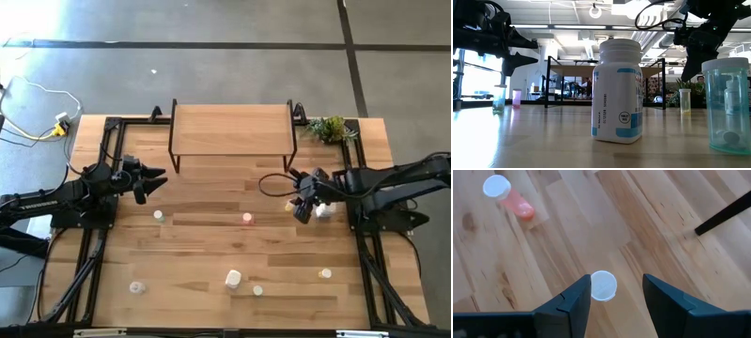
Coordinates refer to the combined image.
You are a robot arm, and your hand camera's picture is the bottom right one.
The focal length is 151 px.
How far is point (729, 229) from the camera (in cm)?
20.3
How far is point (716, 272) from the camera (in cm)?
19.3
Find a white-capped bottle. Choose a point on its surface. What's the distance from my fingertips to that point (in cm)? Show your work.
Where the fingertips would meet: pixel (619, 280), depth ≈ 10.9 cm
White-capped bottle: pixel (603, 284), depth ≈ 13.2 cm
Forward = object depth - fingertip depth = 13.2 - 10.9 = 2.3 cm
Right of the fingertips ≈ -1.2 cm
Down from the fingertips ≈ 0.8 cm
Total distance = √(forward² + right² + down²) = √(2.3² + (-1.2)² + 0.8²) = 2.7 cm
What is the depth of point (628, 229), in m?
0.206
